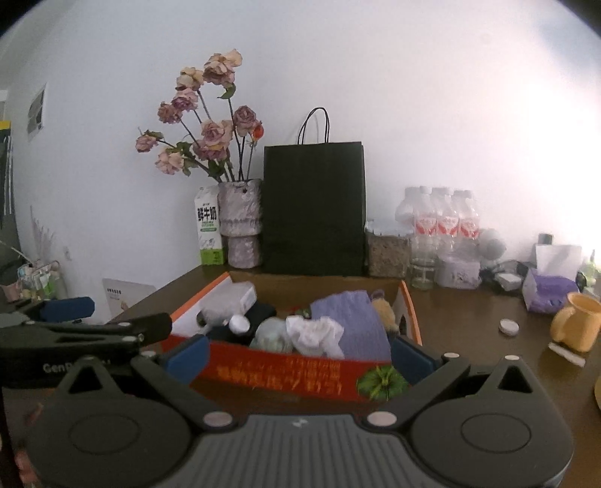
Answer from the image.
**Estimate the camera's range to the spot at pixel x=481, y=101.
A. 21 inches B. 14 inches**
A. 21 inches

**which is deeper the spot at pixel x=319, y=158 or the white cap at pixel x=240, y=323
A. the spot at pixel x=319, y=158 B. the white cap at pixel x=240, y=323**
A. the spot at pixel x=319, y=158

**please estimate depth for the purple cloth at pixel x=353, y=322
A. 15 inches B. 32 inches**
A. 15 inches

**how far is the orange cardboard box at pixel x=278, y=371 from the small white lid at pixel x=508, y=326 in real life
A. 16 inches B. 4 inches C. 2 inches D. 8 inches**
A. 16 inches

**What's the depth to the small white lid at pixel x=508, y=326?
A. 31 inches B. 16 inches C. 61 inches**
B. 16 inches

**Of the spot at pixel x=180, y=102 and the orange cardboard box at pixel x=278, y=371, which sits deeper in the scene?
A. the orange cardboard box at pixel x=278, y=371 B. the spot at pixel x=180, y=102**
B. the spot at pixel x=180, y=102

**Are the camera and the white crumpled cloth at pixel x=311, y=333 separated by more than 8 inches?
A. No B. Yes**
B. Yes

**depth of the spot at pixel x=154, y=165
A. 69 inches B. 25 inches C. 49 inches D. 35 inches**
D. 35 inches

